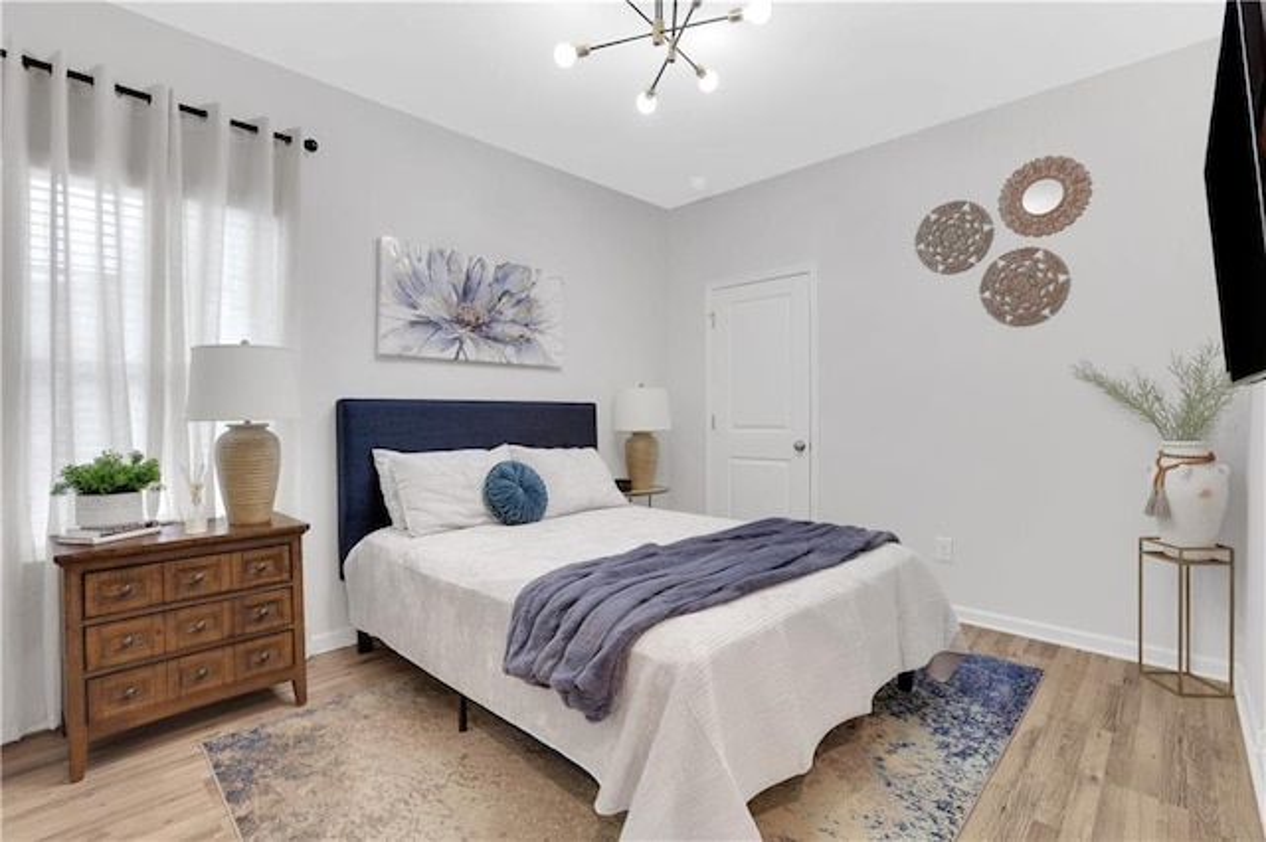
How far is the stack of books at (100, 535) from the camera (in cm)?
211.7
